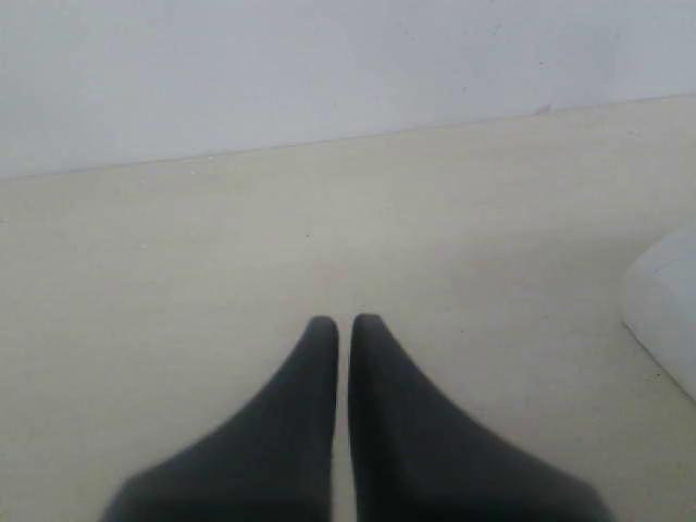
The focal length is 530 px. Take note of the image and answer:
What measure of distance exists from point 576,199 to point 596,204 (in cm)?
1.9

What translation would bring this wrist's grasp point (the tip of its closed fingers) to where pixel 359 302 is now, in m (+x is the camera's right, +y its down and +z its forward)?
(0.009, 0.019, 0.294)

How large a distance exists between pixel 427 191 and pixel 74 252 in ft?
1.14

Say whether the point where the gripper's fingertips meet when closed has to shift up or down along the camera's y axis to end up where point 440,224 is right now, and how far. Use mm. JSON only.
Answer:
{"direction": "up", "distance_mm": 43}

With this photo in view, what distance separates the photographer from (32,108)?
616 mm

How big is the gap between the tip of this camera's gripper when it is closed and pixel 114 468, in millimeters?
254

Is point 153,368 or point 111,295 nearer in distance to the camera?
point 153,368

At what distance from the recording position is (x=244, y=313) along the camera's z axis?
0.41 metres

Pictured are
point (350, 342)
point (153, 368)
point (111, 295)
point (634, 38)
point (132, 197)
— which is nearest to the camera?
point (350, 342)

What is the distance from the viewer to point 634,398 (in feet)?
1.06

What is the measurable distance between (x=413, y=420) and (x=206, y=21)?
598 mm

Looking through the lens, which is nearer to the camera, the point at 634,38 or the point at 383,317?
the point at 383,317

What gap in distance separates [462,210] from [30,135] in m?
0.50

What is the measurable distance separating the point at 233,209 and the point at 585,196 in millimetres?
349

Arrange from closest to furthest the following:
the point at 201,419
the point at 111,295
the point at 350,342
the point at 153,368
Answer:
1. the point at 350,342
2. the point at 201,419
3. the point at 153,368
4. the point at 111,295

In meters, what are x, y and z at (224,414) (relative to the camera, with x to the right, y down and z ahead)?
(-0.076, 0.111, 0.335)

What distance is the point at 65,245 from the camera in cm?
51.6

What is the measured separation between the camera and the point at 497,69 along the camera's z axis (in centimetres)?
66.1

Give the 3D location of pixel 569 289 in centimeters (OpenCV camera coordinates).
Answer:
(17.0, 4.0, 41.0)

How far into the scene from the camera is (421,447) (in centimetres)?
6.6

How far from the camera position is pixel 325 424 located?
74 millimetres

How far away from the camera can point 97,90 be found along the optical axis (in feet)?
2.01

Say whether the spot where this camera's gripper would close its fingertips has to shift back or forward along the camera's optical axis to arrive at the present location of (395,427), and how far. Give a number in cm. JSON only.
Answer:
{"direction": "back", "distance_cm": 4.8}

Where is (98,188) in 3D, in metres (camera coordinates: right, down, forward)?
(-0.281, -0.055, 0.613)

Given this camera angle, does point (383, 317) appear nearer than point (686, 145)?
Yes

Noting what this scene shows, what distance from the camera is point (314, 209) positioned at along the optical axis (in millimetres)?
538

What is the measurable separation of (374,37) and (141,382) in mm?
451
